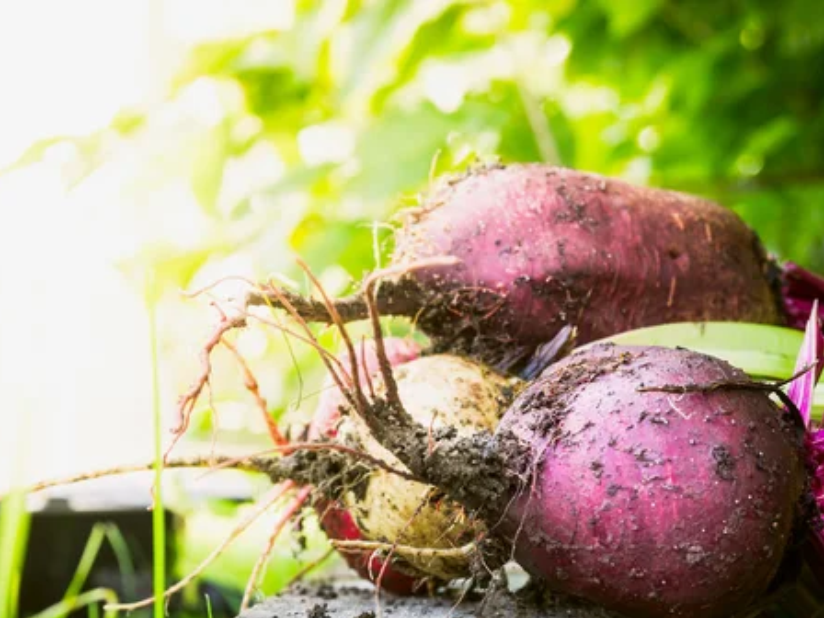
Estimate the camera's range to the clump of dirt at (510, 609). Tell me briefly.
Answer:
It's about 332 mm away.
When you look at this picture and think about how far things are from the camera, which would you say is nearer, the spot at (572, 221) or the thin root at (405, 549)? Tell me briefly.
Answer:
The thin root at (405, 549) sits closer.
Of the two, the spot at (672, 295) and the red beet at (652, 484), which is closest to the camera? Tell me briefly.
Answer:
Closer: the red beet at (652, 484)
